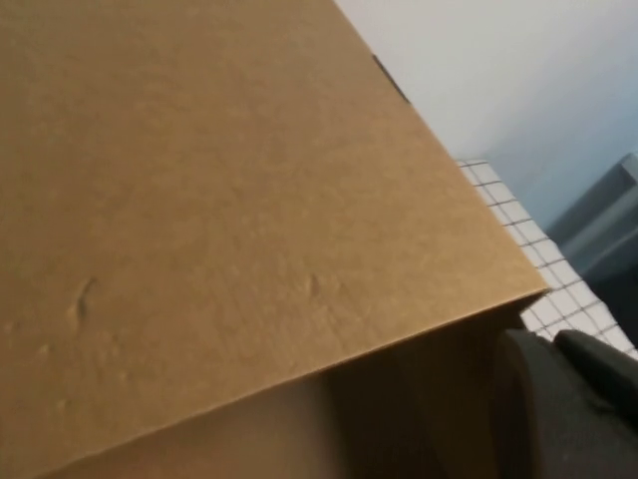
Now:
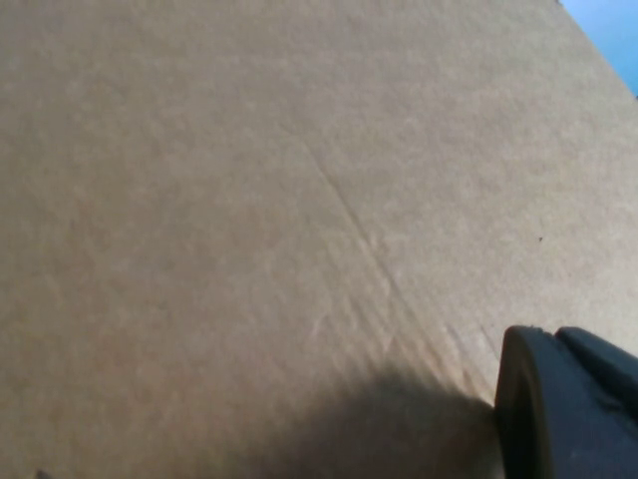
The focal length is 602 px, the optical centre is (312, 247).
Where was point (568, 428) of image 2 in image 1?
on the gripper
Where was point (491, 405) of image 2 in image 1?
on the gripper
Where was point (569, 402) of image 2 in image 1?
on the gripper
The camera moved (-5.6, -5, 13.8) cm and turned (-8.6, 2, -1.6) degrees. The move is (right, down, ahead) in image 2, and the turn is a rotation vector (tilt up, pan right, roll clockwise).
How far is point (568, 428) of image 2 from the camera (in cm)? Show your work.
Same point in image 1: it moves with the camera, so can't triangulate
Estimated depth: about 8.0 cm
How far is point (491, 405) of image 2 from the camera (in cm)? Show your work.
Same point in image 1: it moves with the camera, so can't triangulate
Estimated depth: about 12.3 cm
